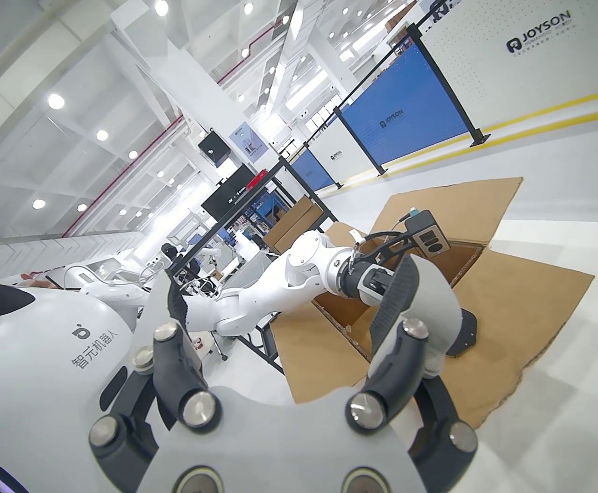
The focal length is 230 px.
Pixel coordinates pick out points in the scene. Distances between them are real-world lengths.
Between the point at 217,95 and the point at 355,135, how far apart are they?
2551 millimetres

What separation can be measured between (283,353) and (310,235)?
225 mm

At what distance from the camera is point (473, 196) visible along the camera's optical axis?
376mm

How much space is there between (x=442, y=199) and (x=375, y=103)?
214.6 cm

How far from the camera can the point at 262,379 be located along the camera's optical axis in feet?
4.89

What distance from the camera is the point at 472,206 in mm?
369

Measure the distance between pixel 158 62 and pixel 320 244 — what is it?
15.703 ft

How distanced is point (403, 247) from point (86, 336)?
16.84 inches

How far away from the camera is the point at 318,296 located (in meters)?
0.59

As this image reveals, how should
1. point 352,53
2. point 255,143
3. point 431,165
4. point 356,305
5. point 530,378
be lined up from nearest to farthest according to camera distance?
1. point 530,378
2. point 356,305
3. point 431,165
4. point 255,143
5. point 352,53

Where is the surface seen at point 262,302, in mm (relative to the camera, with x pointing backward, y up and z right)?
(-437, -116, -66)

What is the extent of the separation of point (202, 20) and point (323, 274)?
17.382 feet

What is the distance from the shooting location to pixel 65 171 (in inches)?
148.10

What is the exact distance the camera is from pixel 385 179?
2491 mm

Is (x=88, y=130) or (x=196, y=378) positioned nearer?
(x=196, y=378)

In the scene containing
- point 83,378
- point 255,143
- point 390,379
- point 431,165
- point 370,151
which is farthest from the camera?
point 255,143

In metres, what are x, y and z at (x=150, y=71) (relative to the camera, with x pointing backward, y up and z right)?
(-3.442, 2.757, -2.353)

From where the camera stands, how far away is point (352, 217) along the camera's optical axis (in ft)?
7.69

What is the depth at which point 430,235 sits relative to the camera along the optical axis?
294 mm

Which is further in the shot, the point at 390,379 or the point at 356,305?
the point at 356,305

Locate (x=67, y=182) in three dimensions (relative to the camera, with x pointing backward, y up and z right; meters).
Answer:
(-3.893, 1.110, -4.201)

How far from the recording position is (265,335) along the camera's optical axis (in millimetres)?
1251

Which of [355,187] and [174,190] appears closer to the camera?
[355,187]
